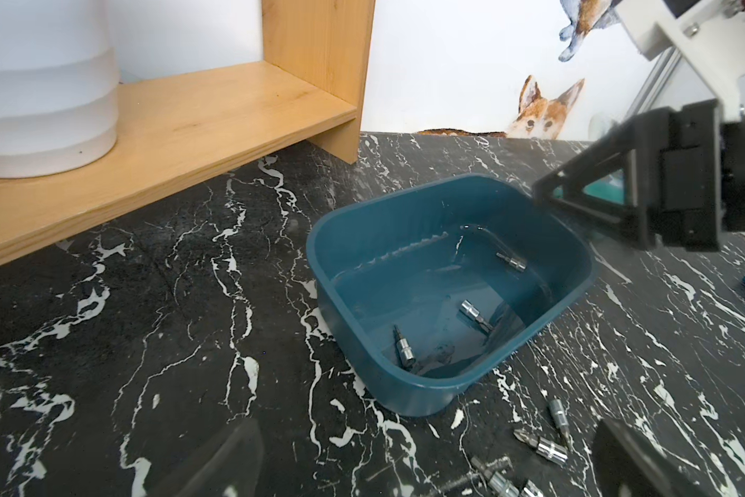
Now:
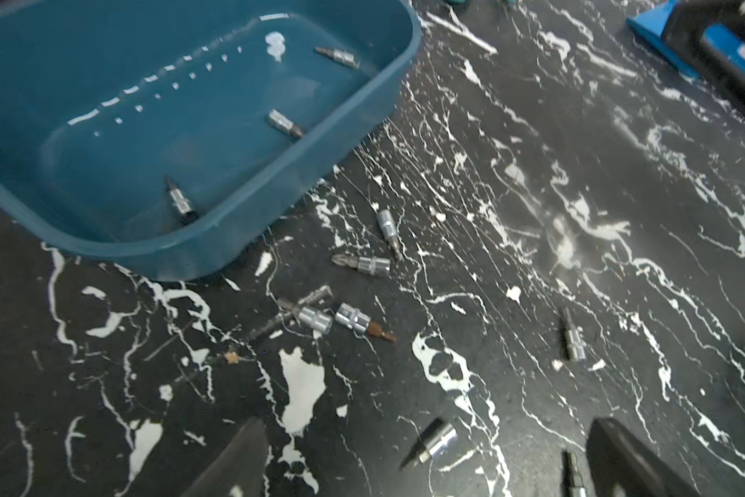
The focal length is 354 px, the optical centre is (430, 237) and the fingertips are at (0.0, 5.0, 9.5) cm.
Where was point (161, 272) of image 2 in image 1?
[390, 403]
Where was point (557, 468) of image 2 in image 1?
out of view
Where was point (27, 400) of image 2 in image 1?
[283, 486]
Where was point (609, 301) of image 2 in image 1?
out of view
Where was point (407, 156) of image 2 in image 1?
[567, 354]
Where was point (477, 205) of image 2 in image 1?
[633, 417]
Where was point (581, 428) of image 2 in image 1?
out of view
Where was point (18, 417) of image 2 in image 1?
out of view
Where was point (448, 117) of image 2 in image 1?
[598, 328]
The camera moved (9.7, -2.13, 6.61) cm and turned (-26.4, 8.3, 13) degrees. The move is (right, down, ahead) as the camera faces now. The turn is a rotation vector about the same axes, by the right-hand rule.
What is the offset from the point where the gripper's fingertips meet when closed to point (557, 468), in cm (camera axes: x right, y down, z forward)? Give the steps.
In image 1: out of view, so can't triangulate
Estimated depth ≈ 20.6 cm
Right of the camera ≈ 7.5 cm
Down from the camera ≈ 12.6 cm
From the fingertips = (right, down, depth) - fingertips = (7.5, 12.6, 20.6) - (0.0, 5.0, 9.5) = (7.5, 7.6, 11.1) cm
Between the fingers? no
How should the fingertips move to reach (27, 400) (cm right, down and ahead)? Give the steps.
In image 1: (283, 486)
Lens distortion: small
Without the rotation = (283, 486) rotated by (26.4, -8.3, -13) degrees = (291, 326)
Parallax in x = 291 - 27 = 264 px
Pixels from centre = 291 - 430 = -139 px
Depth = (focal length · move right - pixels from centre · move ahead) / parallax = (354 · 9.7 - (-139) · 6.61) / 264 = (3433.8 - (-918.79)) / 264 = 4352.59 / 264 = 16.5 cm
Right of the camera ≈ -18.8 cm
Down from the camera ≈ 7.2 cm
From the fingertips = (right, down, depth) - fingertips = (-18.8, 7.2, 16.5) - (0.0, 5.0, 9.5) = (-18.8, 2.2, 7.0) cm
Between the fingers? no
